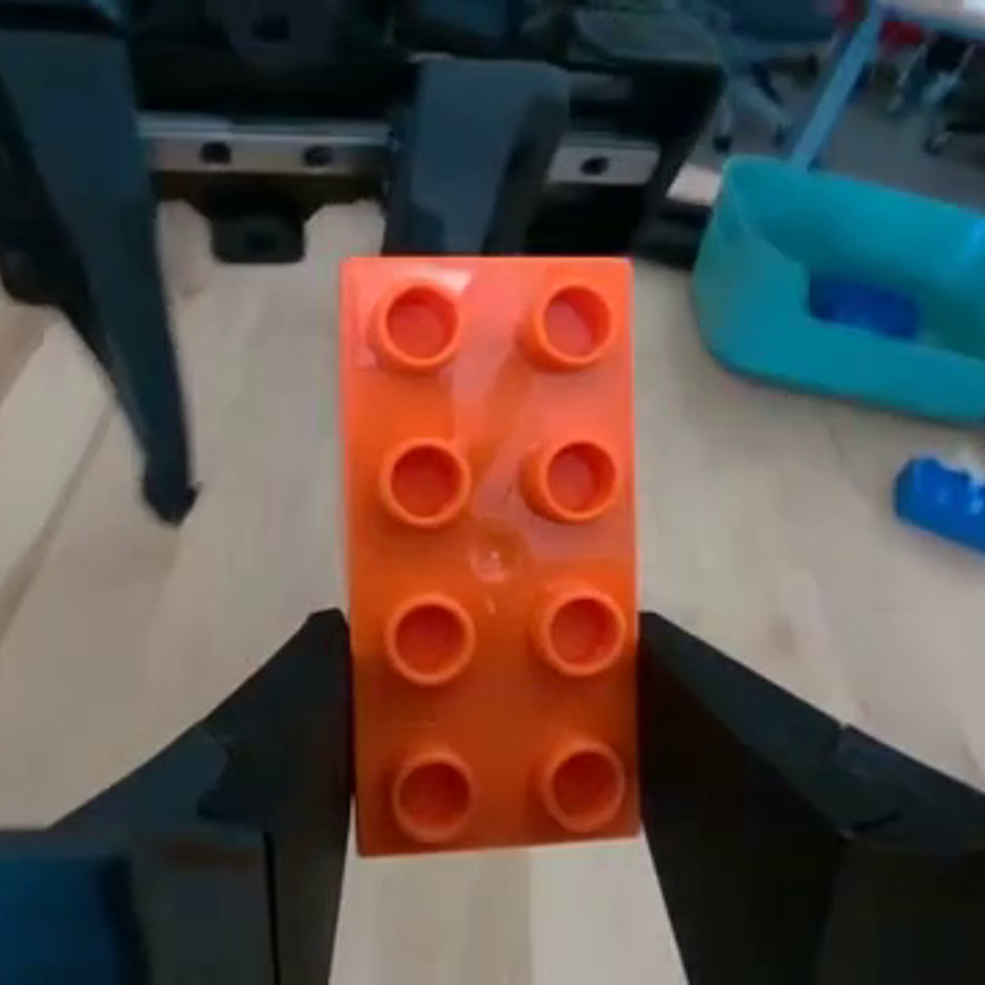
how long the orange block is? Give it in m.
0.063
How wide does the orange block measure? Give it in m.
0.031
